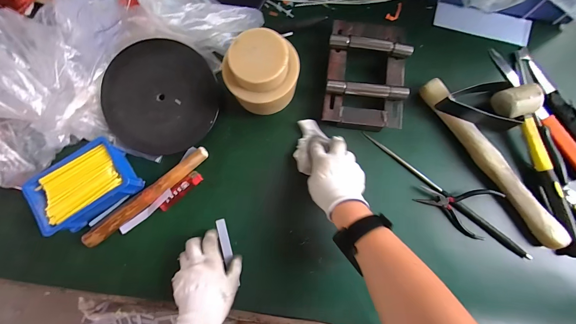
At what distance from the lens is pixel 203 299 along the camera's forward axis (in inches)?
13.98

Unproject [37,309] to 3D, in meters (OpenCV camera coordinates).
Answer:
(-1.118, 0.658, 1.196)

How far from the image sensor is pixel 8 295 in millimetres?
1204

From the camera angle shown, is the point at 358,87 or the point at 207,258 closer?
the point at 207,258

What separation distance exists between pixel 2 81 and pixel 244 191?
36.1 centimetres

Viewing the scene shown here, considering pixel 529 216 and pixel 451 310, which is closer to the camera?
pixel 451 310

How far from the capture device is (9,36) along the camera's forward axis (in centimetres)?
41.2

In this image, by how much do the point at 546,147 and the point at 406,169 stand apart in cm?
23.1

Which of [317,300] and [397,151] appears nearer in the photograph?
[317,300]

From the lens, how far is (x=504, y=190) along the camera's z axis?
17.72 inches

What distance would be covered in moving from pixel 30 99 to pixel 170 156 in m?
0.20

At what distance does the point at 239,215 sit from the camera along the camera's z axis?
480mm

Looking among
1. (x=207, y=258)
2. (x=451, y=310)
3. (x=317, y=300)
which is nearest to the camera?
(x=451, y=310)

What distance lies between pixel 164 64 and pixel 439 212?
1.772 ft

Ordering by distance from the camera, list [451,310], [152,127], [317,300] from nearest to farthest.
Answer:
1. [451,310]
2. [317,300]
3. [152,127]

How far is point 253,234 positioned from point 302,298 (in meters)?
0.13

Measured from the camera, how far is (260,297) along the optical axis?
43.8cm

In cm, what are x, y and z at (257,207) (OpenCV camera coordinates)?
(-5.4, 8.2, 48.3)

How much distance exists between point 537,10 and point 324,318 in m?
0.67

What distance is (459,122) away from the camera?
46.2 cm

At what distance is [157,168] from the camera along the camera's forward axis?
1.561ft

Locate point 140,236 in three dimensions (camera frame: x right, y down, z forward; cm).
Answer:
(-25.1, 12.7, 45.7)

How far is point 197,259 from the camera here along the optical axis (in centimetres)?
38.8
